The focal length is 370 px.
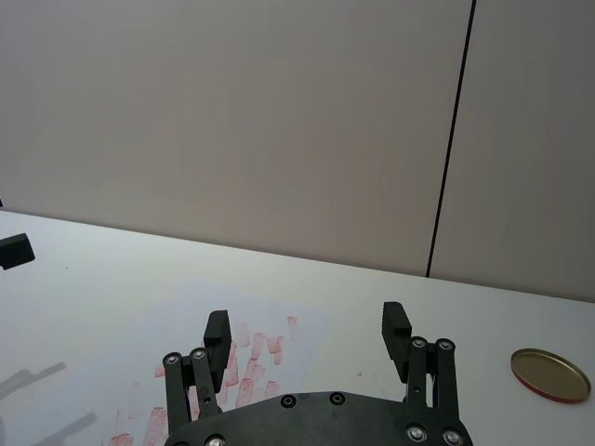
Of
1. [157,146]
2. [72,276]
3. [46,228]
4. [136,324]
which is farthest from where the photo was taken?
[46,228]

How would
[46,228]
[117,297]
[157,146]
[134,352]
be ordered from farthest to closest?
[46,228] → [157,146] → [117,297] → [134,352]

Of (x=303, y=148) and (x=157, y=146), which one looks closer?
(x=303, y=148)

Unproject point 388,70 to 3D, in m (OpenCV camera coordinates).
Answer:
(0.112, -0.184, 0.437)

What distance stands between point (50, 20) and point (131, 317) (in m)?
0.468

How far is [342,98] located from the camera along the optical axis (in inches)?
18.37

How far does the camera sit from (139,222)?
65.8 centimetres

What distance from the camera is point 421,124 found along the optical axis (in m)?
0.450

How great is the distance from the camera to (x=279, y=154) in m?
0.524

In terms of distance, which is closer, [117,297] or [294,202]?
[117,297]

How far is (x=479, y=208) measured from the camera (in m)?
0.469

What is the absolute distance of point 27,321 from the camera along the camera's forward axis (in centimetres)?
43.3

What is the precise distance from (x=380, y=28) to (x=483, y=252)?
1.033ft

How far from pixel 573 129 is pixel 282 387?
41.9 centimetres

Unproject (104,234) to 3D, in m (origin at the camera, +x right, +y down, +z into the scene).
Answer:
(-0.337, 0.020, 0.645)

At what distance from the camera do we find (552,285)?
48.0 cm

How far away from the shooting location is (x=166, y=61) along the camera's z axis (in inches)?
20.46

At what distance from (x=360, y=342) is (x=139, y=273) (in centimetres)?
32.6

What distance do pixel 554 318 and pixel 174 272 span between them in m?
0.500

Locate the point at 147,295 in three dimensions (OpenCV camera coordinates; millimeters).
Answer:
(-195, 95, 484)

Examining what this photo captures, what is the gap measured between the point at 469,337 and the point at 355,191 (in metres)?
0.230

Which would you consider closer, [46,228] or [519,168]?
[519,168]

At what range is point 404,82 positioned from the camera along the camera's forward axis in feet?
1.433
